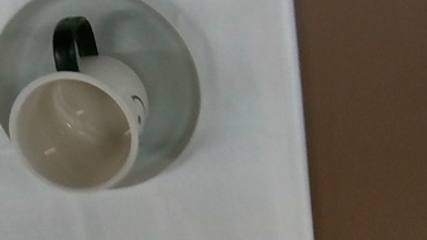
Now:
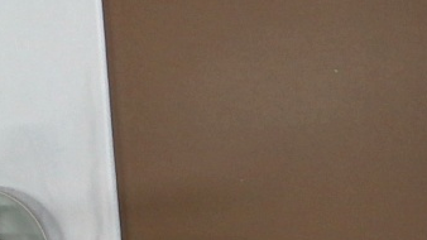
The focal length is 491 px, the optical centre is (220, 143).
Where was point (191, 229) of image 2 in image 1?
[401, 25]
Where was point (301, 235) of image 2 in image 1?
out of view
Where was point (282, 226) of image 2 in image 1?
out of view
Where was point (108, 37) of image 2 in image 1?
out of view
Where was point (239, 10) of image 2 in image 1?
out of view
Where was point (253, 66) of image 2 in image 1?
out of view
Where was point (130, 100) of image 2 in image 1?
out of view
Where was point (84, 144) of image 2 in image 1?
out of view
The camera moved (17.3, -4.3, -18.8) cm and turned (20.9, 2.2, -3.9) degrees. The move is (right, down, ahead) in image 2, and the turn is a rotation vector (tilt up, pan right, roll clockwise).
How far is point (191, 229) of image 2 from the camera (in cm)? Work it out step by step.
Same point in image 1: (401, 25)
Lens distortion: small
Without the rotation = (401, 25) rotated by (-20.9, -2.2, 3.9) degrees = (378, 218)
Parallax in x = 378 - 191 = 187 px
Pixels from centre = 378 - 220 = 158 px
Depth = (focal length · move right - pixels from centre · move ahead) / parallax = (491 · 17.3 - 158 · (-18.8)) / 187 = (8494.3 - (-2970.4)) / 187 = 11464.7 / 187 = 61.3 cm
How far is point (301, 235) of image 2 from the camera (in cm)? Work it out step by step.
Same point in image 1: out of view, so can't triangulate
Estimated depth ≈ 60.8 cm
